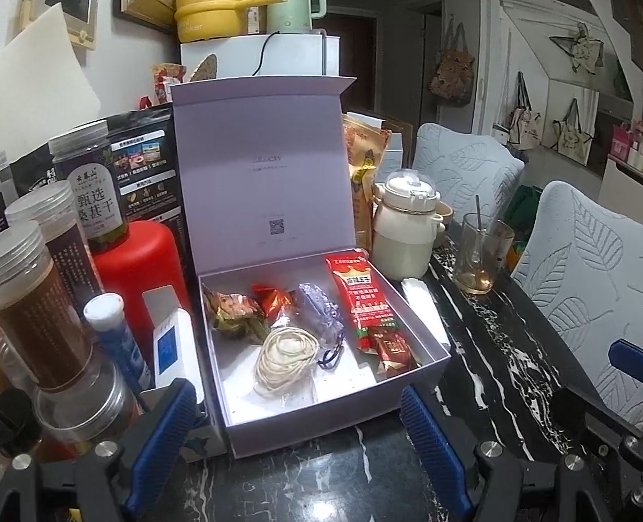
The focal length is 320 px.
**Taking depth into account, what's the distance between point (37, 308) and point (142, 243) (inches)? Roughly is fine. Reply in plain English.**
About 6in apart.

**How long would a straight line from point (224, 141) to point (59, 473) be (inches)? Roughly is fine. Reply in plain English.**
They're about 15in apart.

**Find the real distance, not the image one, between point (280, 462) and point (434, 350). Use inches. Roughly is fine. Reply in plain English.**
I'd say 7in.

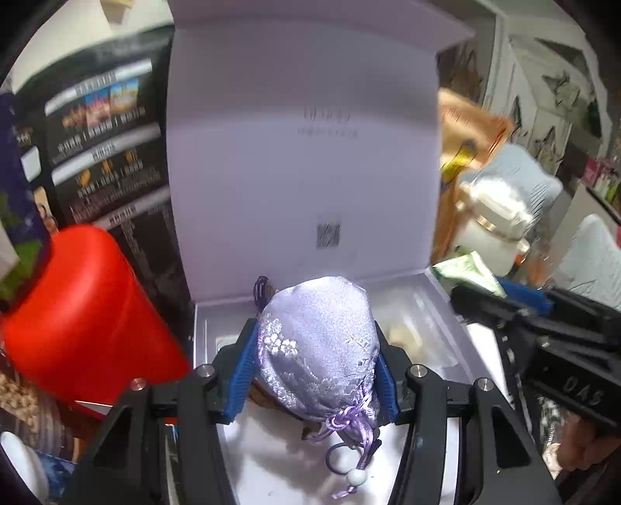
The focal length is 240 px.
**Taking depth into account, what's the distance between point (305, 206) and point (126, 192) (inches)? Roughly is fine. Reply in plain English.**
About 5in apart.

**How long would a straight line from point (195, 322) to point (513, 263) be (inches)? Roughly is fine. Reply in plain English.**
They're about 13in apart.

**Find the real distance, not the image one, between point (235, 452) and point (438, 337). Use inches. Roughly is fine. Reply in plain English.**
I'd say 8in.

